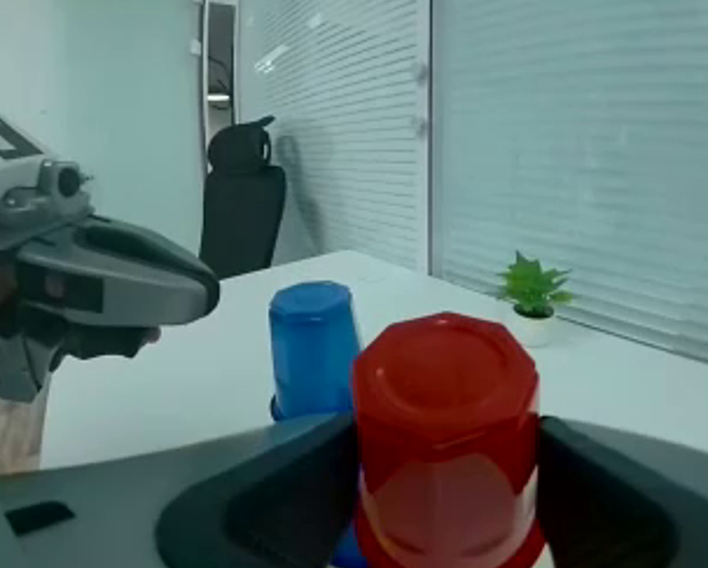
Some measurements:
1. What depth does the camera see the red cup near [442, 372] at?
8.2 cm
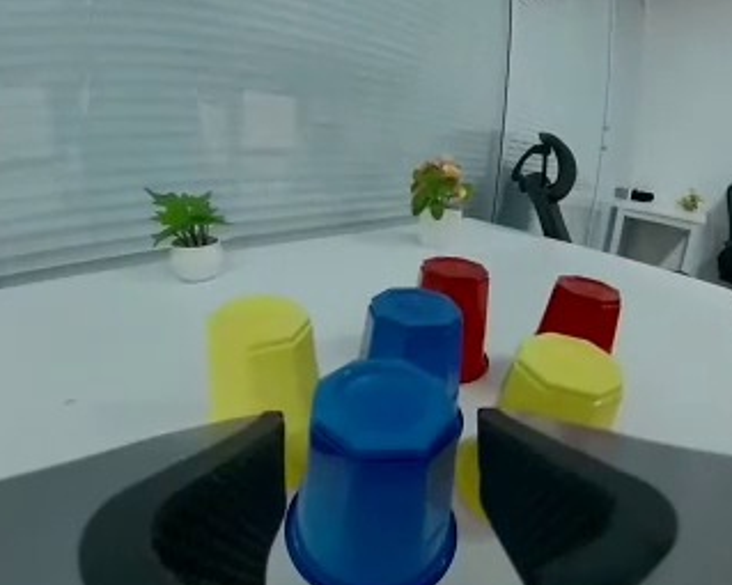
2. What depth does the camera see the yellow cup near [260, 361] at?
14.1 cm
